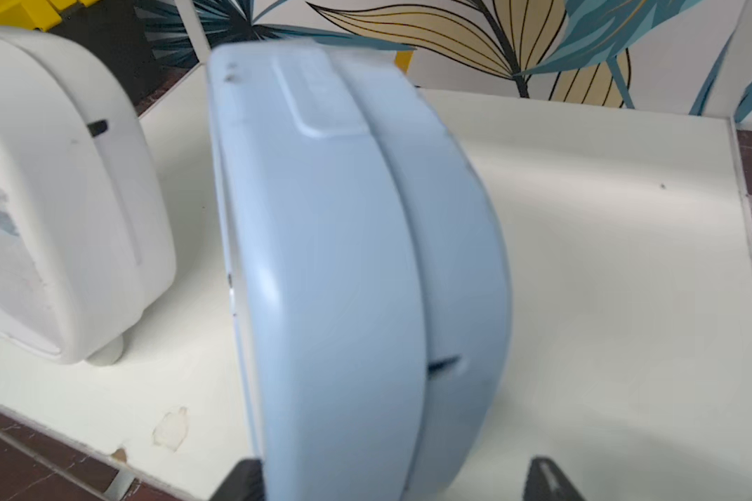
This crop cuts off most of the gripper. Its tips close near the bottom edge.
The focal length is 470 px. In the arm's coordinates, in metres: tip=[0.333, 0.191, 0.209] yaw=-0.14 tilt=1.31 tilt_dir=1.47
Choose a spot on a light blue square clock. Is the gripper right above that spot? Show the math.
Light blue square clock: pixel (356, 271)
Where the gripper would land: (394, 482)
Offset right in the picture ≈ 0.000 m
Offset up in the picture ≈ 0.009 m
Picture right, in the arm's axes = (cos(yaw), sin(yaw)) = (cos(-0.14), sin(-0.14)) = (0.990, -0.140)
Picture up, in the arm's axes = (-sin(yaw), cos(yaw)) = (0.140, 0.990)
Move = offset right · picture right + offset up · picture up = 0.000 · (0.990, -0.140) + 0.009 · (0.140, 0.990) = (0.001, 0.009) m
New position = tip + move = (0.333, 0.191) + (0.001, 0.009) = (0.334, 0.200) m
Length of the move = √(0.001² + 0.009²) = 0.009 m
Lined up (within 0.02 m)? 0.009 < 0.02, so yes
